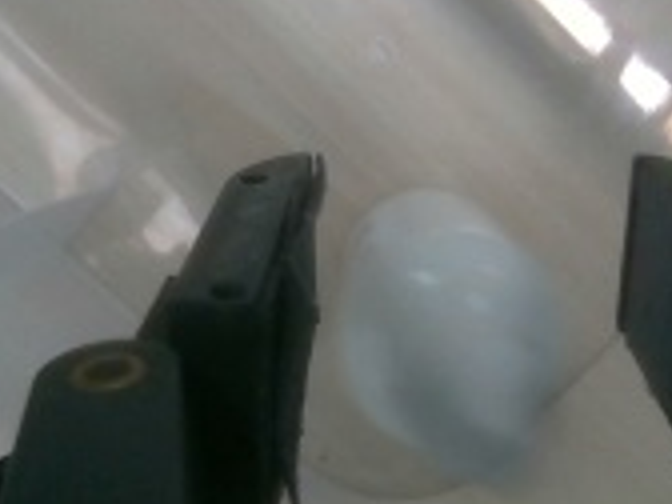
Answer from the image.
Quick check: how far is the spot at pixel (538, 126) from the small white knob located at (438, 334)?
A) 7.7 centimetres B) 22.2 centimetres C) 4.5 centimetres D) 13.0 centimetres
C) 4.5 centimetres
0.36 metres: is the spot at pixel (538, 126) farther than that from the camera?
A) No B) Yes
A) No
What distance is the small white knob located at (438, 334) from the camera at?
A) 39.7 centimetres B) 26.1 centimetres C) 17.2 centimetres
C) 17.2 centimetres
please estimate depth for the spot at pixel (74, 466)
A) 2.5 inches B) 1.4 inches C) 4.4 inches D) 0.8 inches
A) 2.5 inches
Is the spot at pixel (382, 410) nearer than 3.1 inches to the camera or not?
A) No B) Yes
A) No
